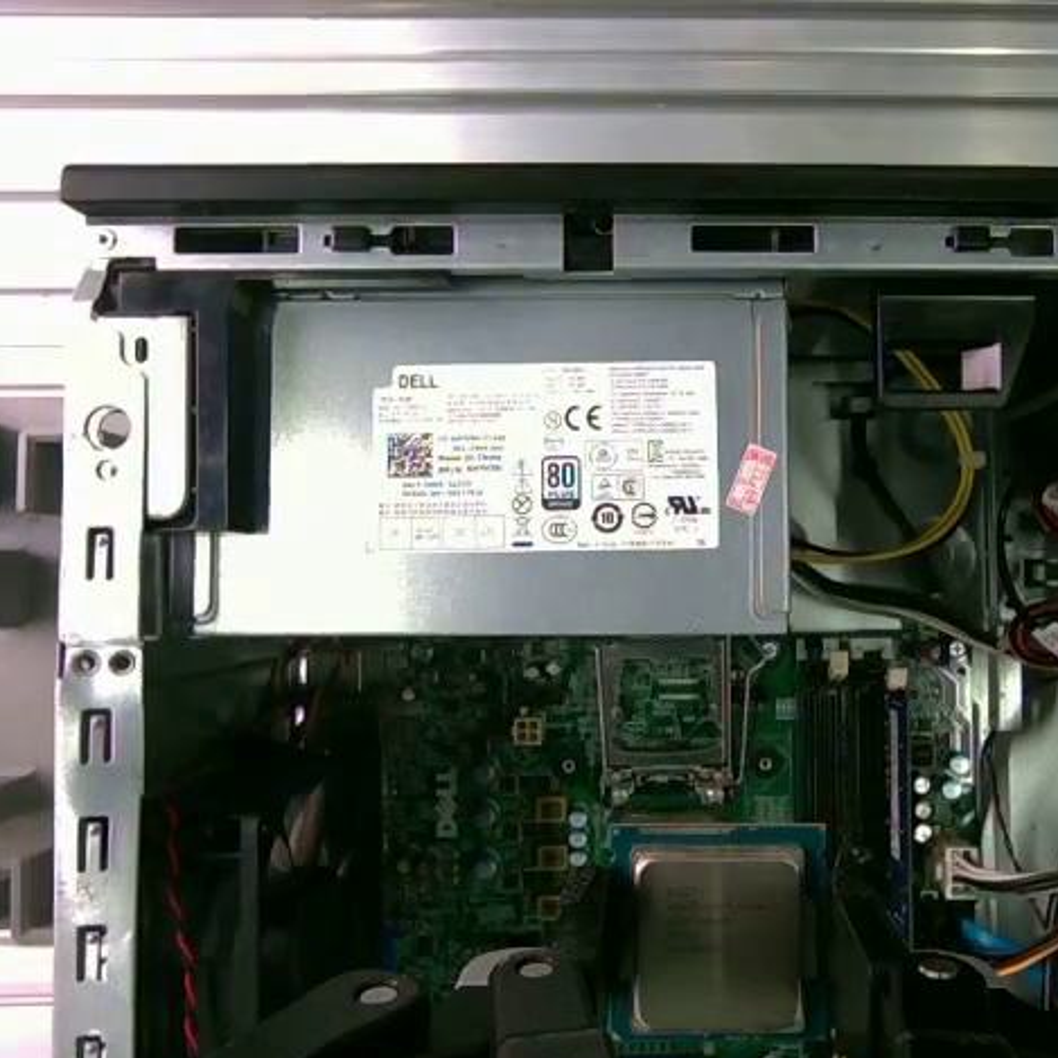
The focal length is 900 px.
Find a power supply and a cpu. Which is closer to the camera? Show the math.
Power supply: pixel (510, 463), depth ≈ 20.2 cm
Cpu: pixel (718, 935), depth ≈ 15.3 cm
Compare the depths: 15.3 < 20.2
Answer: cpu
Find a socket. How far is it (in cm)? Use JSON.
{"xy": [671, 704], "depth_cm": 34.1}
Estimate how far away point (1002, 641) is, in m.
0.329
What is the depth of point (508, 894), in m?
0.338
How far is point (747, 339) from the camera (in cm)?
20.3
